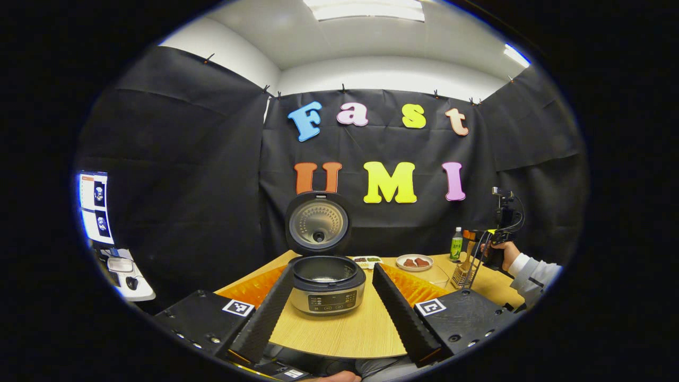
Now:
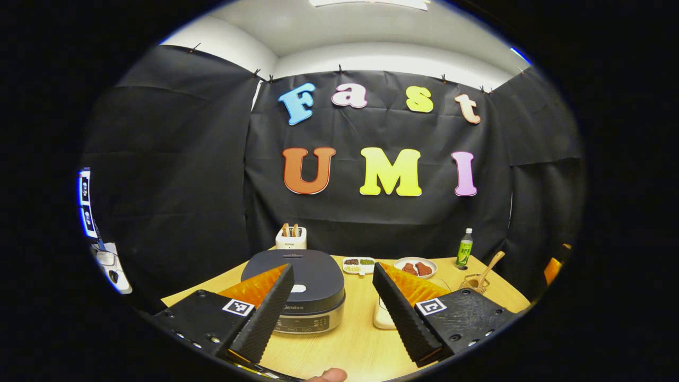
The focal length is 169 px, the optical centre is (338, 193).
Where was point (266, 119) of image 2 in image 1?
[277, 134]
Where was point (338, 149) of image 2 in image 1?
[344, 164]
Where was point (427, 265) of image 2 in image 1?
[424, 259]
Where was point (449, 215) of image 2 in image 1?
[441, 217]
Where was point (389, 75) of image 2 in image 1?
[386, 93]
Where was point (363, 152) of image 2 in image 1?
[365, 165]
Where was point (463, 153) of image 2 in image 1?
[452, 163]
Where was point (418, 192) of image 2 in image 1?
[413, 199]
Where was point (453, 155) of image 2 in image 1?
[443, 165]
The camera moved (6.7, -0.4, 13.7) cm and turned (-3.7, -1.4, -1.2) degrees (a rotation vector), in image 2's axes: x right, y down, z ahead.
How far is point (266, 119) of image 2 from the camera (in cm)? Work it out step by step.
Same point in image 1: (277, 134)
Lens distortion: too large to triangulate
Depth by eye ≈ 93.9 cm
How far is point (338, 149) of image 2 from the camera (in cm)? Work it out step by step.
Same point in image 1: (344, 164)
Lens distortion: small
Without the rotation = (344, 164) rotated by (3.7, 1.4, 1.2) degrees = (349, 153)
Parallax in x = 349 - 338 = 11 px
Pixels from centre = 349 - 338 = 11 px
Depth = (focal length · move right - pixels from centre · move ahead) / parallax = (169 · 6.7 - 11 · 13.7) / 11 = (1132.3 - 150.7) / 11 = 981.6 / 11 = 89.2 cm
